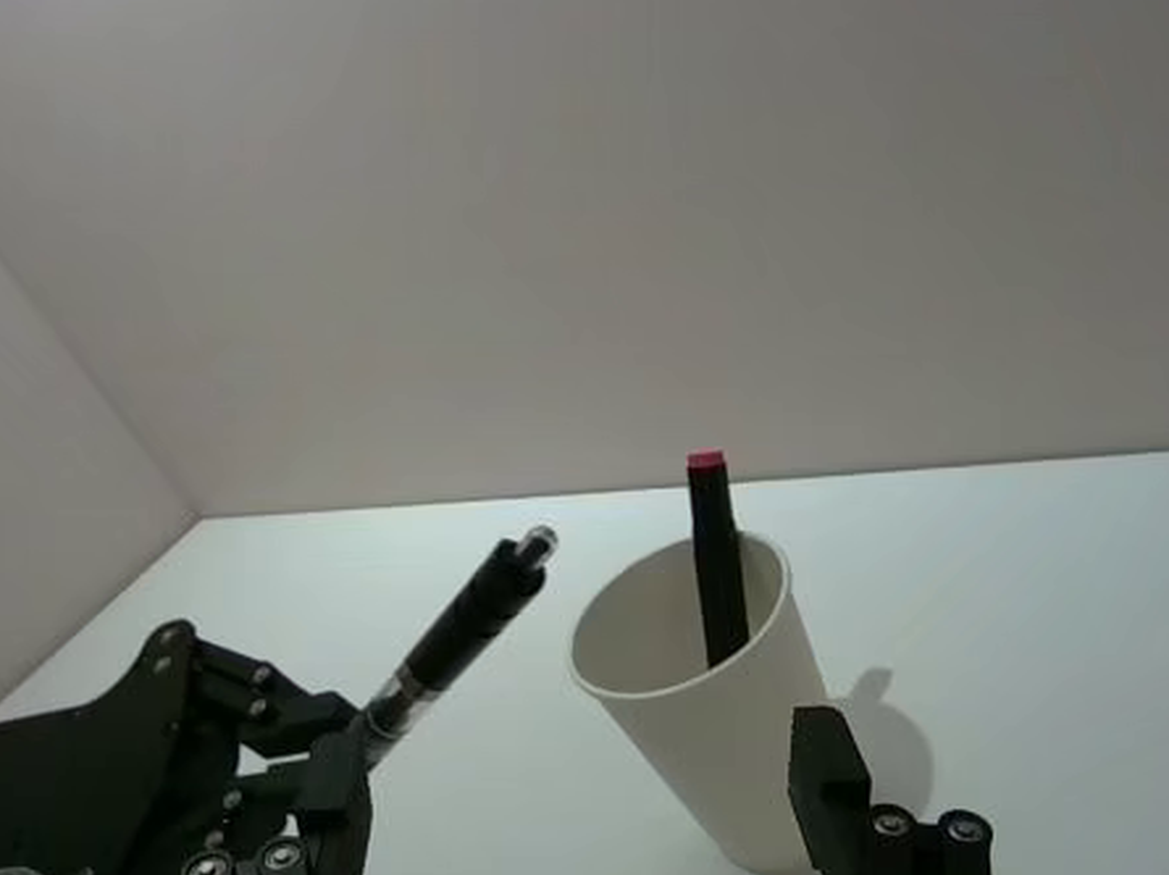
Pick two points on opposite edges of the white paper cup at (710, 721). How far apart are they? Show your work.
Physical size ≈ 13.1 cm
Edges: (660, 551), (754, 871)
Size in pixels = sqrt((754 - 660)^2 + (871 - 551)^2) = 334 px
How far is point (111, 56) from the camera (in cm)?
69.3
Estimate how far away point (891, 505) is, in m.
0.564
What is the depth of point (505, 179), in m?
0.597
